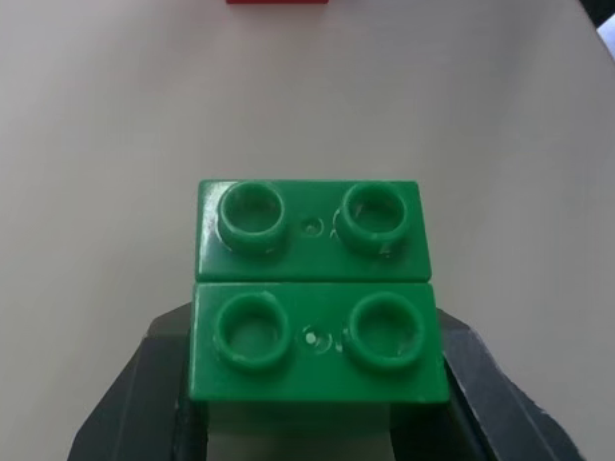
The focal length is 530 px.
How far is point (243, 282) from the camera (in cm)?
7.5
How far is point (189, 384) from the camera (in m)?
0.070
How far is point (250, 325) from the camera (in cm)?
7.2
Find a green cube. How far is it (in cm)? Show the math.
Pixel: (296, 229)
Opposite edges: (198, 231), (424, 231)
Size in the image = 424 − 198 = 226 px
Physical size ≈ 3.4 cm
Depth = focal length × physical size ÷ size in the image = 530 × 3.4 ÷ 226 = 8.0 cm
